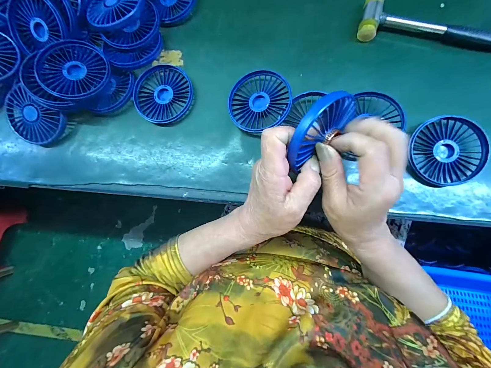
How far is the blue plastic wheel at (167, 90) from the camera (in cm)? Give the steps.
Edge pixels: (132, 95), (193, 95)
True span ≈ 9.1 cm
Span in the image = 193 - 132 = 61 px
Focal length ≈ 230 px
Distance = focal length * true span / span in the image = 230 * 9.1 / 61 = 34.3 cm
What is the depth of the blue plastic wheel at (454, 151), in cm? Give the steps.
Edge pixels: (409, 151), (489, 151)
True span ≈ 10.2 cm
Span in the image = 489 - 409 = 80 px
Distance = focal length * true span / span in the image = 230 * 10.2 / 80 = 29.3 cm
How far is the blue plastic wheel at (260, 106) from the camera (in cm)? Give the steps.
Edge pixels: (228, 102), (291, 102)
True span ≈ 9.0 cm
Span in the image = 291 - 228 = 63 px
Distance = focal length * true span / span in the image = 230 * 9.0 / 63 = 32.9 cm
